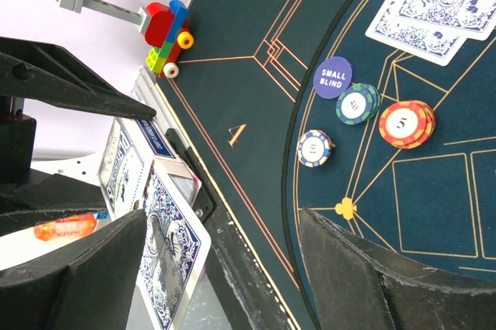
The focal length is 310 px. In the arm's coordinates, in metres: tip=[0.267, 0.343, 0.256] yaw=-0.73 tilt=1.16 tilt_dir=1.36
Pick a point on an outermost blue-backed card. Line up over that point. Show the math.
Outermost blue-backed card: pixel (176, 247)
Spot straight below the gripper: (219, 231)
Offset right in the image ≈ -0.002 m
Offset up in the image ≈ -0.006 m
Image right, in the arm's axes = (cos(yaw), sin(yaw)) = (cos(-0.73), sin(-0.73)) = (0.745, -0.667)
Image up, in the arm's axes = (-sin(yaw), cos(yaw)) = (0.667, 0.745)
Move = offset right × image right + offset up × image up = -0.002 × (0.745, -0.667) + (-0.006) × (0.667, 0.745) = (-0.005, -0.003) m
Goal = tip + move = (0.267, 0.343) + (-0.005, -0.003) = (0.262, 0.340) m
Distance to move = √((-0.005)² + (-0.003)²) = 0.006 m
Lined up already (within 0.02 m)? 0.006 < 0.02, so yes
